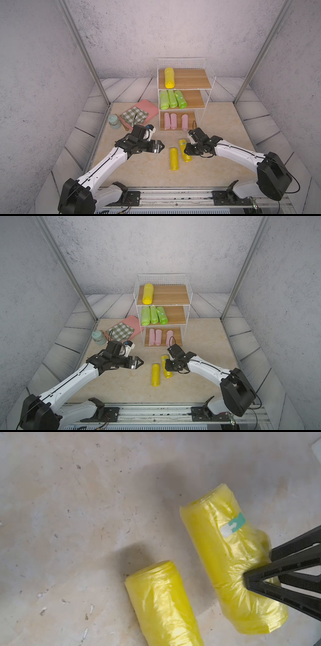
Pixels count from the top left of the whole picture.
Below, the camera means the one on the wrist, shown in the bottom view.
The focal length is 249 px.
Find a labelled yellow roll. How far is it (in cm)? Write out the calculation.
Pixel: (227, 556)
Opposite edges: (209, 492), (271, 632)
Size in pixels = √((271 − 209)² + (632 − 492)²) = 153 px
Real size ≈ 13.4 cm
Distance from the camera = focal length × real size ÷ size in pixels = 249 × 13.4 ÷ 153 = 21.8 cm
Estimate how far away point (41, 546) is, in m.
0.22
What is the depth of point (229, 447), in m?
0.36
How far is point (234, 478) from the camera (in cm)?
35.6
